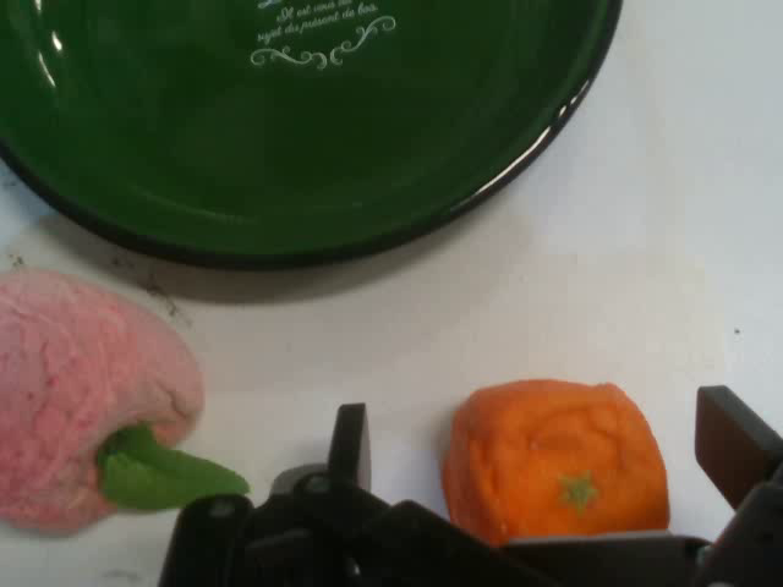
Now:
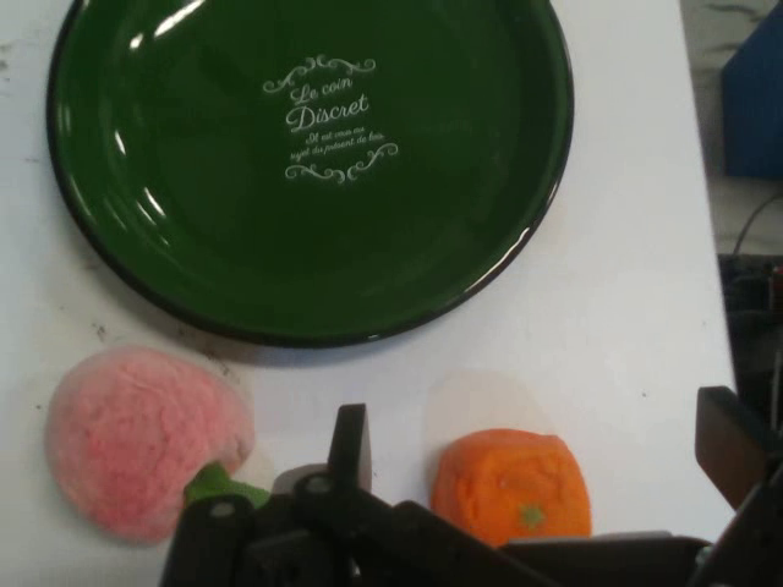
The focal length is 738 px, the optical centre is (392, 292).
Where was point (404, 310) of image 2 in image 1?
[400, 218]
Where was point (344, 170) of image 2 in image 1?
[326, 53]
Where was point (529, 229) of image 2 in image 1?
[567, 107]
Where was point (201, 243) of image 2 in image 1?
[141, 149]
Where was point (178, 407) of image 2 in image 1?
[69, 341]
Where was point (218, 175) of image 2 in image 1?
[165, 64]
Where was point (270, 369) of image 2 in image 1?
[232, 308]
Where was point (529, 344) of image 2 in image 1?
[574, 267]
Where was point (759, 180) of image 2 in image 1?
out of view
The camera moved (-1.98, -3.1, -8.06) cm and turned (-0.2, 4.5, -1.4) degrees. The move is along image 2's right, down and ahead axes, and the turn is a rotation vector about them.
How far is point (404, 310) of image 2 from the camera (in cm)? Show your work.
Same point in image 1: (400, 218)
Lens distortion: small
Without the rotation = (400, 218) rotated by (0.2, -4.5, 1.4) degrees = (344, 215)
Disparity in y = 215 − 310 = -95 px
Pixels from centre = 215 − 292 = -77 px
Depth = (focal length × move down − pixels from centre × move ahead) / disparity = (738 × (-3.1) − (-77) × (-8.06)) / (-95) = (-2287.8 − 620.62) / (-95) = -2908.42 / (-95) = 30.6 cm
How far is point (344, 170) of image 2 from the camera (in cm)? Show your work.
Same point in image 1: (326, 53)
Lens distortion: small
Without the rotation = (326, 53) rotated by (0.2, -4.5, 1.4) degrees = (273, 45)
Disparity in y = 45 − 170 = -125 px
Pixels from centre = 45 − 292 = -247 px
Depth = (focal length × move down − pixels from centre × move ahead) / disparity = (738 × (-3.1) − (-247) × (-8.06)) / (-125) = (-2287.8 − 1990.82) / (-125) = -4278.62 / (-125) = 34.2 cm
